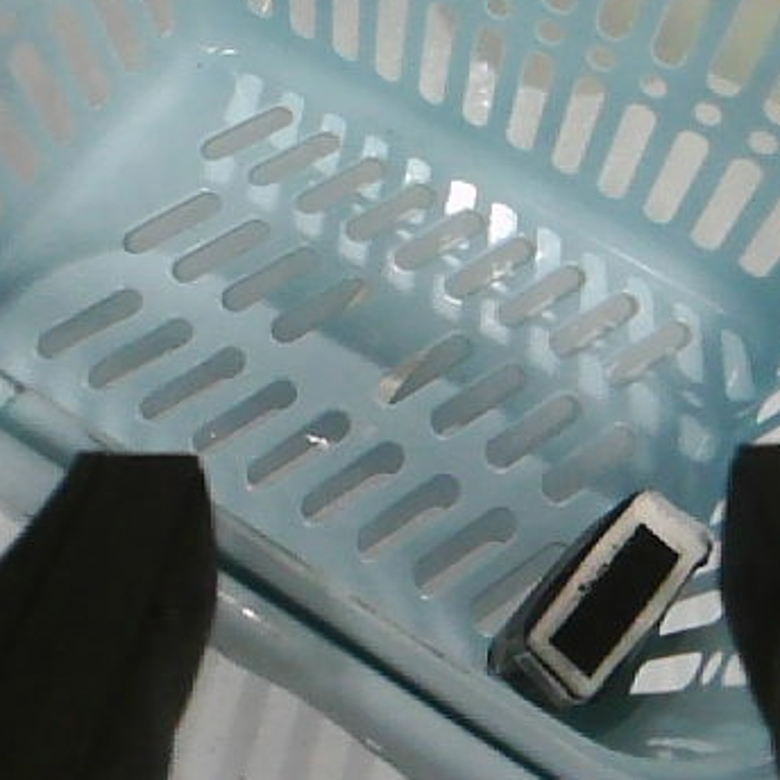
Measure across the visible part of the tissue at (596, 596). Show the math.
Actual span: about 2.9 cm
Opposite edges: (556, 564), (644, 635)
Apparent span = sqrt((644 - 556)^2 + (635 - 564)^2) = 113 px
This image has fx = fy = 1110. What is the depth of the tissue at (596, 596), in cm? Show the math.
Depth = focal length * actual span / apparent span = 1110 * 2.9 / 113 = 28.5 cm
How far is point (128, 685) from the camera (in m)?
0.080
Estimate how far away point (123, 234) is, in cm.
41.1
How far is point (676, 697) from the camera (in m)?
0.286
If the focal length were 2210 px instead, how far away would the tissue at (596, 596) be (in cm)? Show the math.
Depth = focal length * actual span / apparent span = 2210 * 2.9 / 113 = 56.7 cm
